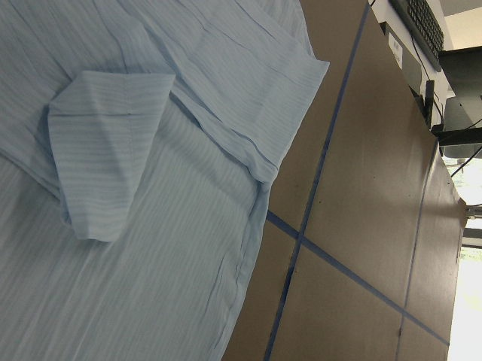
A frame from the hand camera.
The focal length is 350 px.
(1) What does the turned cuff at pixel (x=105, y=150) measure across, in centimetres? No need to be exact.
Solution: 7 centimetres
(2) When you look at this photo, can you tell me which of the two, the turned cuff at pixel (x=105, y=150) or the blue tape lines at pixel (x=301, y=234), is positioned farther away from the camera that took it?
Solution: The blue tape lines
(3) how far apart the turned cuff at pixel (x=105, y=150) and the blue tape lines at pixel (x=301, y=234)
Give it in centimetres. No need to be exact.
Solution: 26 centimetres
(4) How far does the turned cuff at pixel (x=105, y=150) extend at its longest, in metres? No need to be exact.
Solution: 0.10 metres
